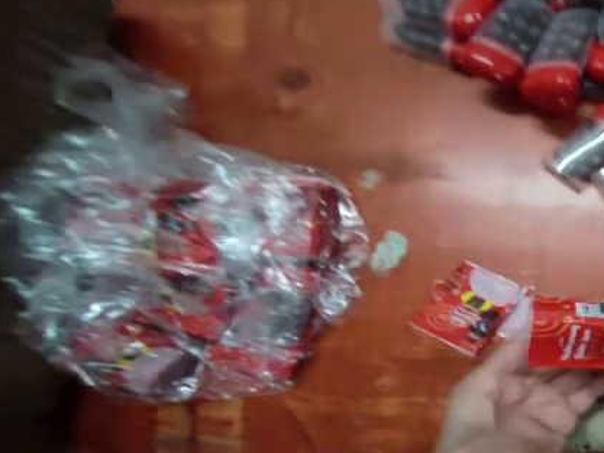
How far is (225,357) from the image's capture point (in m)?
0.38

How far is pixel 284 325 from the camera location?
35.6 centimetres

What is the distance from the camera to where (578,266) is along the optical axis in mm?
272

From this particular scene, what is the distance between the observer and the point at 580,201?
284mm

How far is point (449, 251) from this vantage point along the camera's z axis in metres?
0.33

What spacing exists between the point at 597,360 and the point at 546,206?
0.17 meters

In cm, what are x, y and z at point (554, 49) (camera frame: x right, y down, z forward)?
(13.7, -14.7, 28.6)

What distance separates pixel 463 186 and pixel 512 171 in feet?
0.12

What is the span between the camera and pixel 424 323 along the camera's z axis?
318mm

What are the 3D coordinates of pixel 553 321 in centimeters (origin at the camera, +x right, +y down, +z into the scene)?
(8.2, 4.4, 16.2)

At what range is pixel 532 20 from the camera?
0.999ft

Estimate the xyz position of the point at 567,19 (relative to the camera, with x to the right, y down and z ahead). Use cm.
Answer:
(14.4, -17.0, 28.5)

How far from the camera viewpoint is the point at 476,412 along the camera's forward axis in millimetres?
194

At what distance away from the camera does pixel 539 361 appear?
0.17 meters

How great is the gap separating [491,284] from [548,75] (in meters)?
0.17
